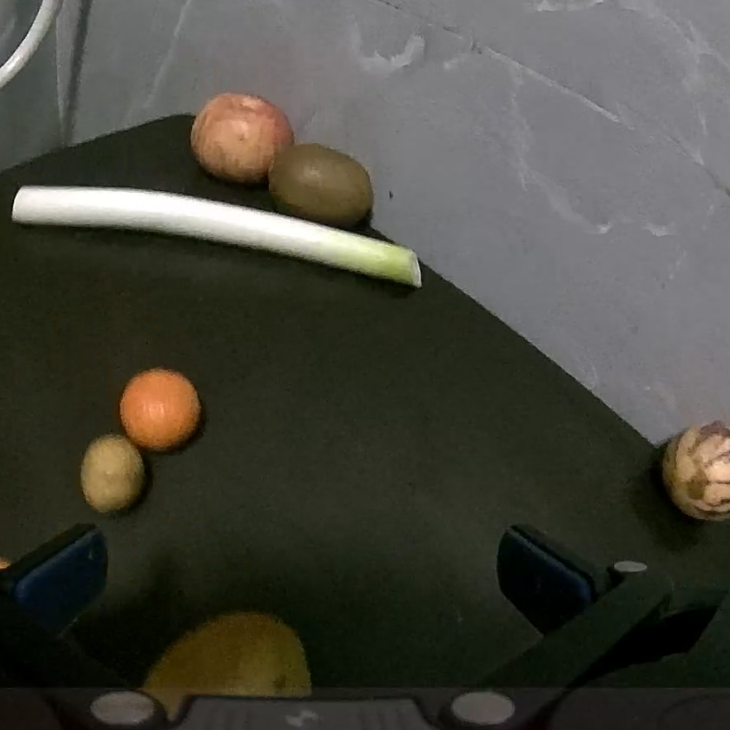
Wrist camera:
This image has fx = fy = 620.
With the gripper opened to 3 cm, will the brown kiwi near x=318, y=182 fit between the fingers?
no

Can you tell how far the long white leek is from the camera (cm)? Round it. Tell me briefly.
Estimated at 34 cm.

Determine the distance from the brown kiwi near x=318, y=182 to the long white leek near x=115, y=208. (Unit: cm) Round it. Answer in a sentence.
That's roughly 12 cm.

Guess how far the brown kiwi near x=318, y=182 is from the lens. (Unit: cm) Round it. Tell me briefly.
Around 36 cm.

